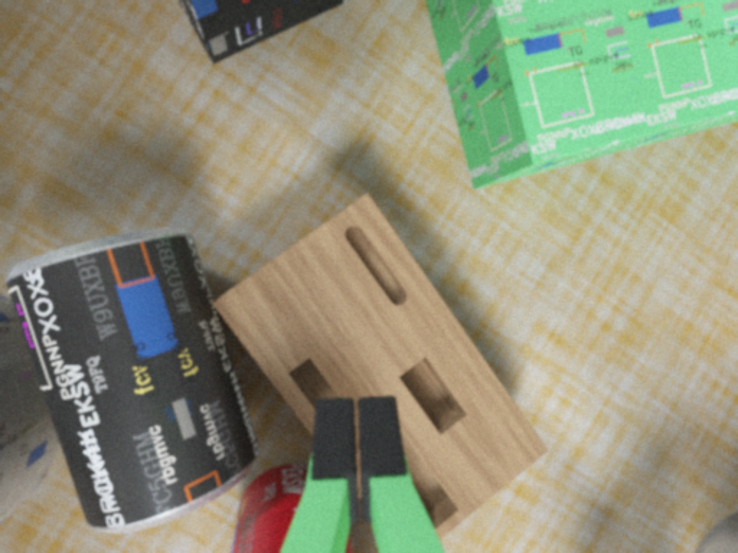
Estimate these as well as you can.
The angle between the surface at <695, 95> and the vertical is 90°.
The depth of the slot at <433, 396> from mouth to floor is 16 mm.
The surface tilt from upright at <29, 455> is 0°.
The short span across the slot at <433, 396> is 16 mm.
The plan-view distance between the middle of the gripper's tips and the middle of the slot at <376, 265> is 45 mm.
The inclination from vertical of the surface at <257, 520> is 0°.
